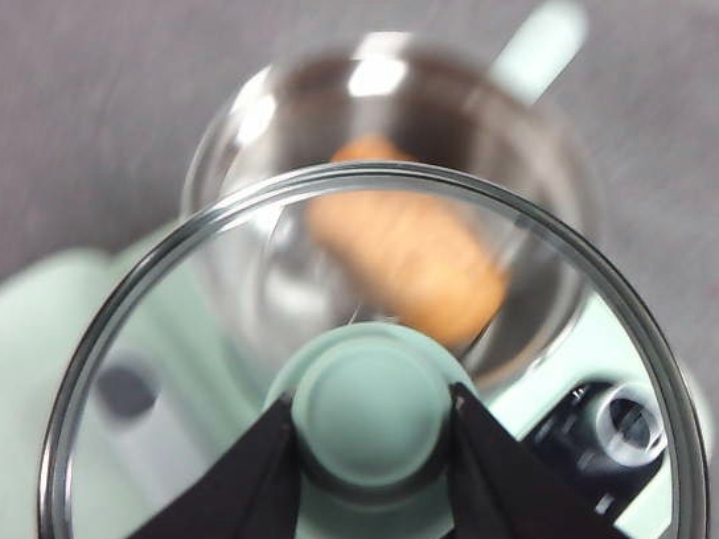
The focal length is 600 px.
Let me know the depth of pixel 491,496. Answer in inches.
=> Approximately 3.3 inches.
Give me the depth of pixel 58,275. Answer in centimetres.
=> Looks like 26.7 centimetres.
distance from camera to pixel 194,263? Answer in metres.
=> Estimated at 0.183 metres.
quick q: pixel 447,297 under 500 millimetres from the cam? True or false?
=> True.
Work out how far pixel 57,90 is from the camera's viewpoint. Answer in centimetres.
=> The camera is 42.0 centimetres from pixel 57,90.
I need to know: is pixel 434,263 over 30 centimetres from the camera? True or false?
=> False.
